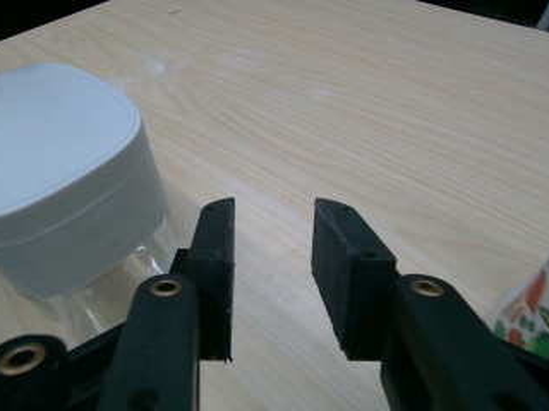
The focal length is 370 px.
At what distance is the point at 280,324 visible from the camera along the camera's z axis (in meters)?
0.20

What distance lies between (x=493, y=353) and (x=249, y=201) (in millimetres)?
208

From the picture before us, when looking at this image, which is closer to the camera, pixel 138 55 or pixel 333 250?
pixel 333 250

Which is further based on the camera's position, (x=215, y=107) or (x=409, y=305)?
(x=215, y=107)

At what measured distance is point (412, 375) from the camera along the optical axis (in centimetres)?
6.8

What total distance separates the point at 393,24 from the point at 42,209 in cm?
44.4

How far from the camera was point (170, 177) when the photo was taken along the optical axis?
0.890 ft

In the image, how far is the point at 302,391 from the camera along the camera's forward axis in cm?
18.0

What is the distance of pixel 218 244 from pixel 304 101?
0.28 m

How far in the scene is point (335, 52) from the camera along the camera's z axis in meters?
0.40

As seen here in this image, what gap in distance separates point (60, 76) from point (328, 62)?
288 mm

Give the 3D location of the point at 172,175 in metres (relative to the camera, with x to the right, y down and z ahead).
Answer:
(-0.076, -0.023, 0.272)

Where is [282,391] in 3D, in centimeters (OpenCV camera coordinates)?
(0.3, 9.0, 17.9)

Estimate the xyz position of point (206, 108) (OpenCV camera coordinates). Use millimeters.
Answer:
(-61, -87, 328)

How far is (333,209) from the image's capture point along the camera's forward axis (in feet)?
0.33

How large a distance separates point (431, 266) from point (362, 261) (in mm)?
170

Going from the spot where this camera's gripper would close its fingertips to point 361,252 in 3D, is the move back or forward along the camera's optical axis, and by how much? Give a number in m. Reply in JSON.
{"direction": "back", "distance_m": 0.035}

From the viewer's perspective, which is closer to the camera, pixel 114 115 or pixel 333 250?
pixel 333 250

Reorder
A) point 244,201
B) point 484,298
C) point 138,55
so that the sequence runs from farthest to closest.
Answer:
1. point 138,55
2. point 244,201
3. point 484,298

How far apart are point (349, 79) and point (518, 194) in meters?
0.17

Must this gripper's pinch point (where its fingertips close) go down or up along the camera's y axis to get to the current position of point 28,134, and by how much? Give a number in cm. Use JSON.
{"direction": "up", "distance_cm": 3.4}

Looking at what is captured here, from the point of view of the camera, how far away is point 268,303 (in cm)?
20.8

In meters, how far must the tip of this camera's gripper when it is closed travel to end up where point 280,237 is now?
0.13

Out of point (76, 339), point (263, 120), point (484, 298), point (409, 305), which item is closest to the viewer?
point (409, 305)

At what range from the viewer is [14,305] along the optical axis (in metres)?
0.20

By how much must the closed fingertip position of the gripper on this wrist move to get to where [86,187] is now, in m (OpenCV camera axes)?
(-0.060, -0.014, 0.003)

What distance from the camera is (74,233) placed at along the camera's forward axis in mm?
121
